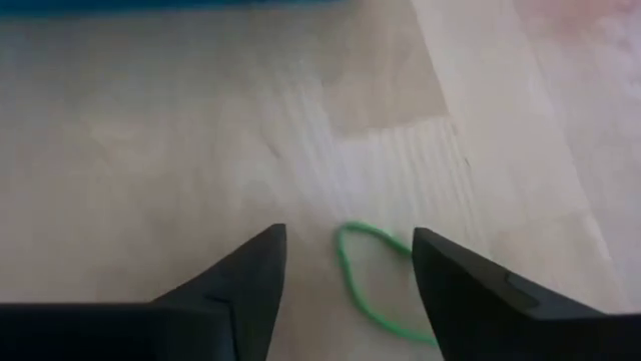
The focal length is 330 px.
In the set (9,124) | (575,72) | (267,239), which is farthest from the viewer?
(575,72)

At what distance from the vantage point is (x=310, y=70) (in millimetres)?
129

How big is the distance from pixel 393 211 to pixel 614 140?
0.101m

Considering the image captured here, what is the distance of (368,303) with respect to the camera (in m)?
0.114

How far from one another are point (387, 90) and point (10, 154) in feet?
0.453

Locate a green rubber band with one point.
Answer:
(373, 281)

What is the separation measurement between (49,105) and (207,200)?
0.221 ft

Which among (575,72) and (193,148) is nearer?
(193,148)

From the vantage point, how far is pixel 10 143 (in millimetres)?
113

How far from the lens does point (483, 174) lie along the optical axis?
127 mm

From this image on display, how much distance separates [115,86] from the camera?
120 millimetres

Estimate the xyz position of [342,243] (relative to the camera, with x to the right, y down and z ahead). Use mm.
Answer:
(7, 22, 117)

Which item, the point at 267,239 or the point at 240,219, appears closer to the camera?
the point at 267,239

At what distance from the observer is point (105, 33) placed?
0.406 ft

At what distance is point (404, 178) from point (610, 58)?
4.40 inches

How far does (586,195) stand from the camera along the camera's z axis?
0.129 metres

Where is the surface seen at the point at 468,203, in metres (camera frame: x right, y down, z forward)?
(0.056, 0.008, 0.124)

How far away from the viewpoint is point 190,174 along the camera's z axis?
117mm
